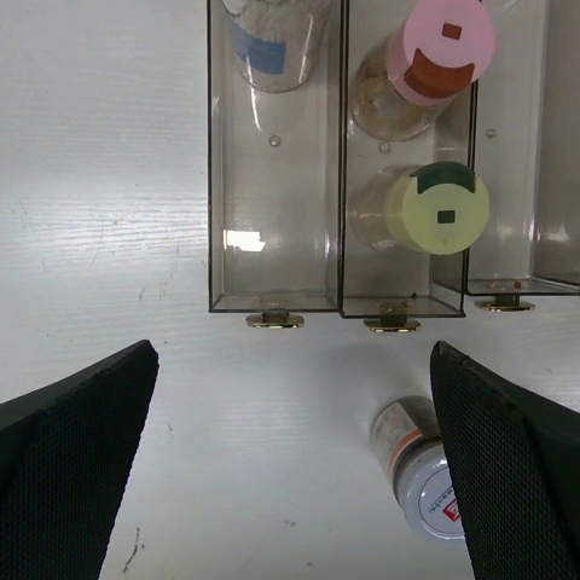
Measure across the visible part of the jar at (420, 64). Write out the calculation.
True size ≈ 4.6 cm
Edges: (391, 35), (453, 97)
Apparent size = √((453 - 391)² + (97 - 35)²) = 88 px
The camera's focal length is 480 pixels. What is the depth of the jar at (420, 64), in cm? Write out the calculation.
Depth = focal length · true size / apparent size = 480 · 4.6 / 88 = 25.1 cm
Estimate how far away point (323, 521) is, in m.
0.379
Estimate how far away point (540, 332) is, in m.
0.372
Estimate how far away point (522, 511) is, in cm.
8.1
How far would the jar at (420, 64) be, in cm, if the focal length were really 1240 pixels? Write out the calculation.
Depth = focal length · true size / apparent size = 1240 · 4.6 / 88 = 64.8 cm
